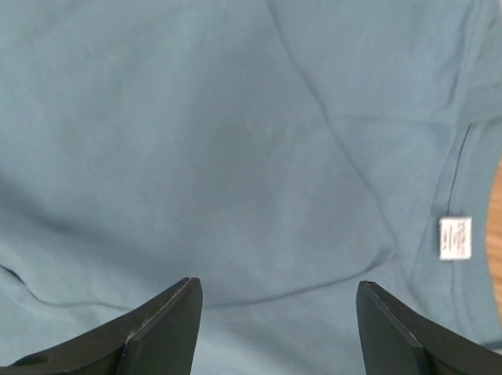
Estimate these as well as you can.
Input: Reply with right or left: which side of the white label is the light-blue garment located at (272, 143) on in the image?
Output: left
Input: Quick one: in the image, is the light-blue garment located at (272, 143) down or up from the white label?
Output: up
